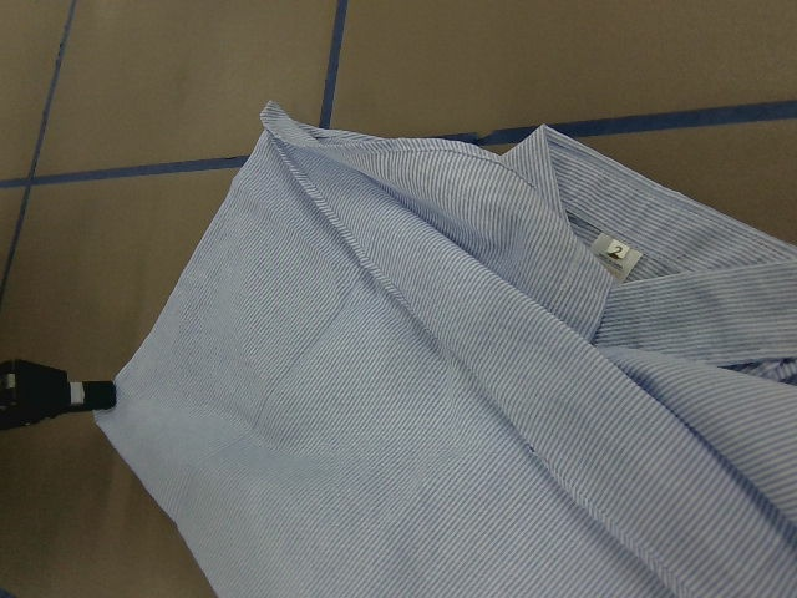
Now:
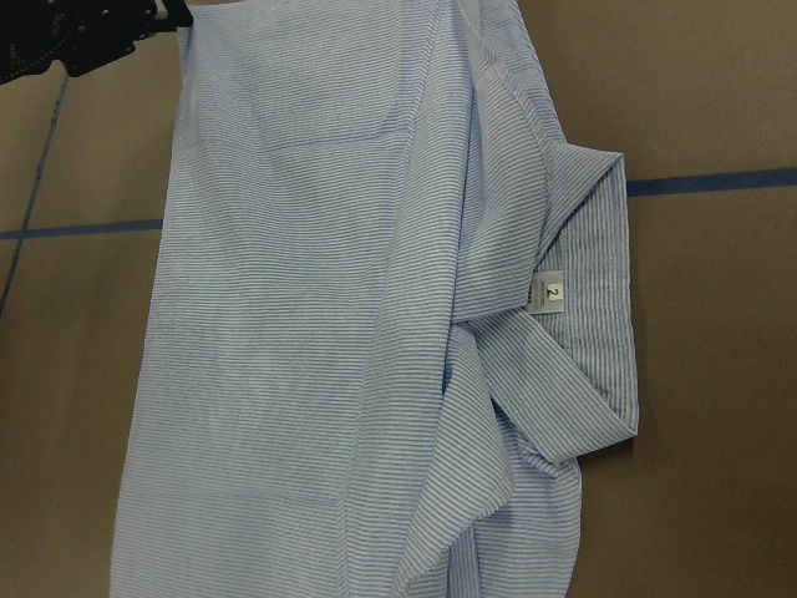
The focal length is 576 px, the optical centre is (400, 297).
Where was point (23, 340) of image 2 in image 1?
[34, 288]
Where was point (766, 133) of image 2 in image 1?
out of view
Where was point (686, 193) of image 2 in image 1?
[724, 125]
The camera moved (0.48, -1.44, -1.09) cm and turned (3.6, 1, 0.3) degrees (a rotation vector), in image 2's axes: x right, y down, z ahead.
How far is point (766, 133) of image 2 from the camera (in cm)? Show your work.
Same point in image 1: out of view, so can't triangulate
Depth ≈ 31.2 cm
